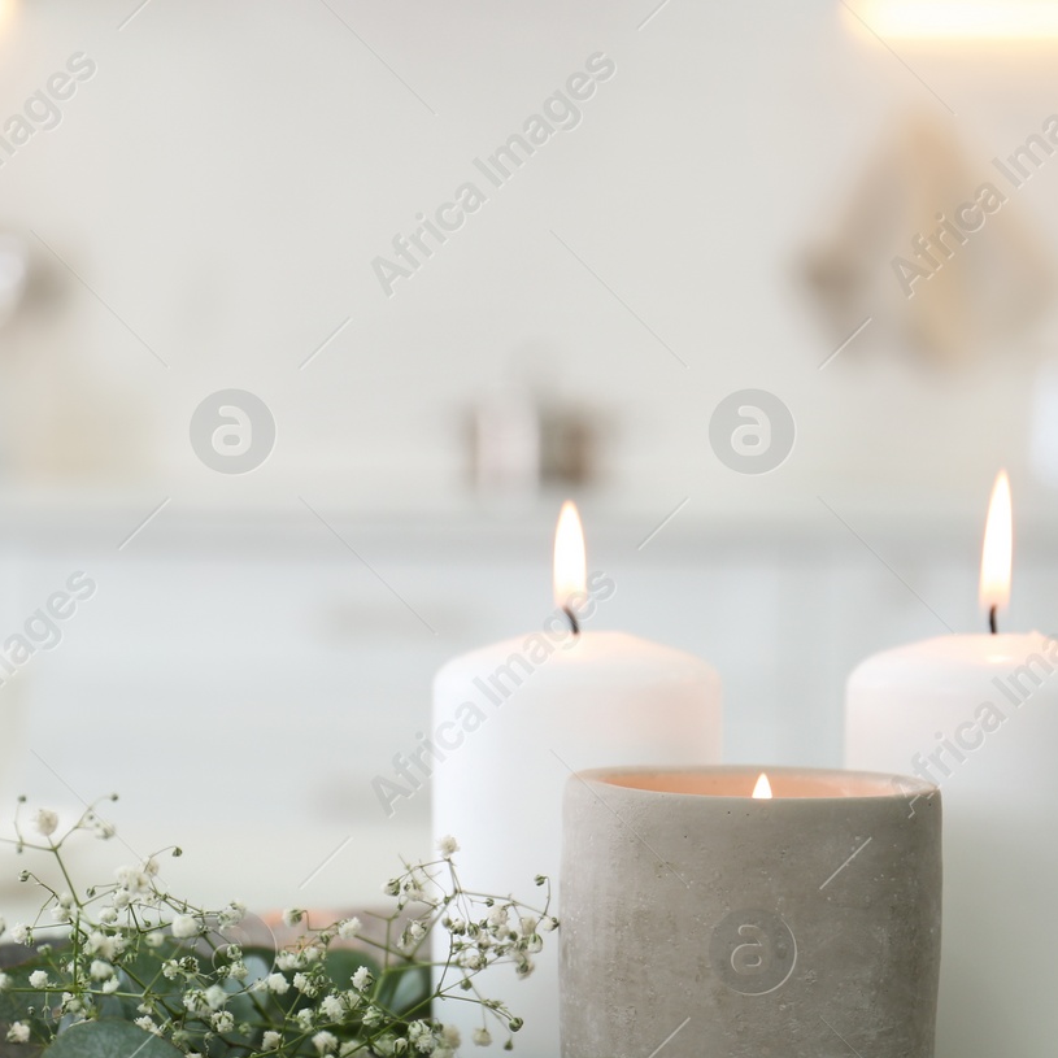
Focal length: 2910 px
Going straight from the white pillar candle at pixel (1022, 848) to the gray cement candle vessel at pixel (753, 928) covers 9.2 cm.
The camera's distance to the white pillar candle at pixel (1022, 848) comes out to 66.2 cm.
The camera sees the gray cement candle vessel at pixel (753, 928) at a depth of 59.9 cm.
